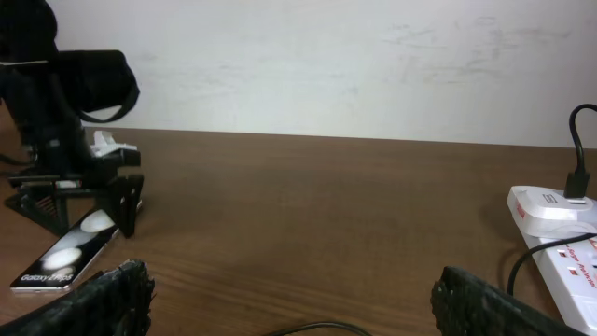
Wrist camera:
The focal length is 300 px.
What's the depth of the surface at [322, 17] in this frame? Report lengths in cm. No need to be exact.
54
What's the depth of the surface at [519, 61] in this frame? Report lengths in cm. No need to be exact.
49
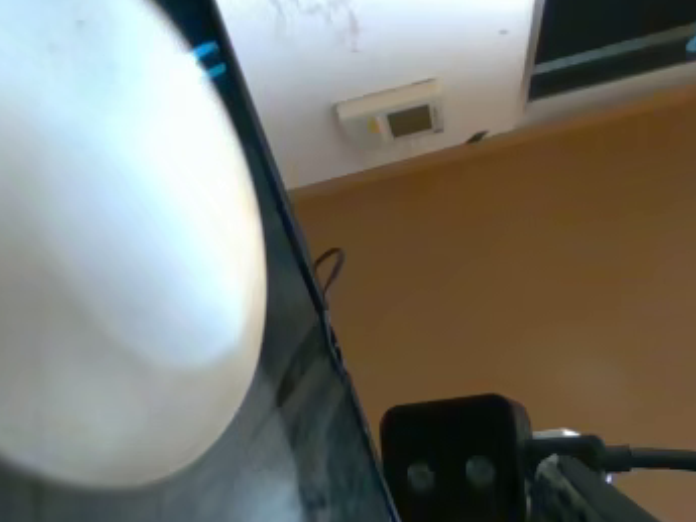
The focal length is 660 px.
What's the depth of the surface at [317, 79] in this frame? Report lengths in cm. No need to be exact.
69
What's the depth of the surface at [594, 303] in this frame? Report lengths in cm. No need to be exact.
86
